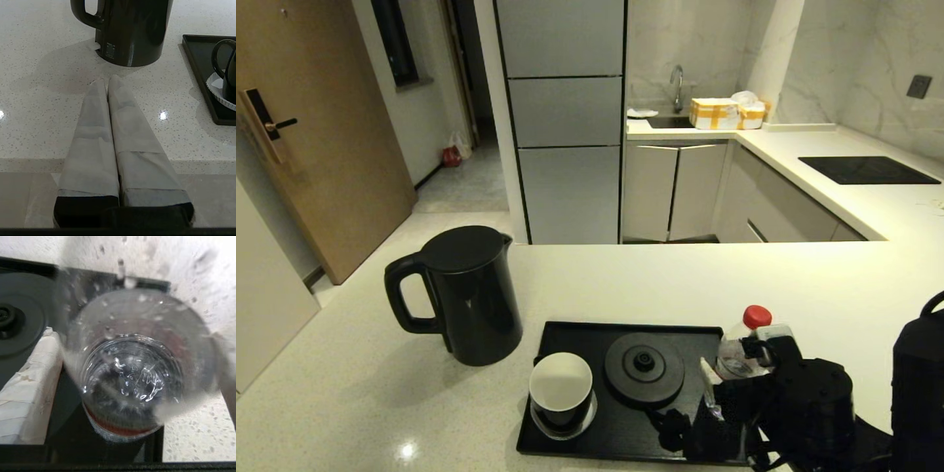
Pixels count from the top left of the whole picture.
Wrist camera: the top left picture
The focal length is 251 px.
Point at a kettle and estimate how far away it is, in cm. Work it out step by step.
Position in the image: (133, 9)
Edges: (72, 13), (170, 13)
Apparent size = 170 - 72 = 98 px
Real size ≈ 17.1 cm
Distance from the camera = focal length · real size / apparent size = 251 · 17.1 / 98 = 43.8 cm
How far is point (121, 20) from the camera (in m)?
0.428
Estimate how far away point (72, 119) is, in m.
0.386
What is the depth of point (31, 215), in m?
1.084
